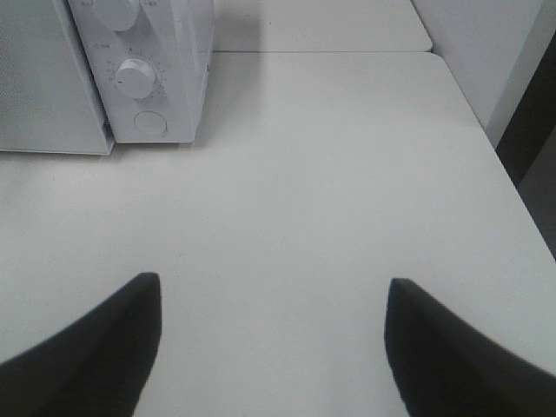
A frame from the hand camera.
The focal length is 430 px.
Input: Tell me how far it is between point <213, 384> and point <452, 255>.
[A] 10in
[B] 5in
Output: A
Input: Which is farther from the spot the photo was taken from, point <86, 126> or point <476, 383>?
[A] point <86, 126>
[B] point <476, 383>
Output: A
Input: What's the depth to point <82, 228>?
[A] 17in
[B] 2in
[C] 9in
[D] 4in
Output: A
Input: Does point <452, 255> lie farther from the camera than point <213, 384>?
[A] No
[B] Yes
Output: B
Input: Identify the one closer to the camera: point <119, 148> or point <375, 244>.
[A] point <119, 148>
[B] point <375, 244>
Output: B
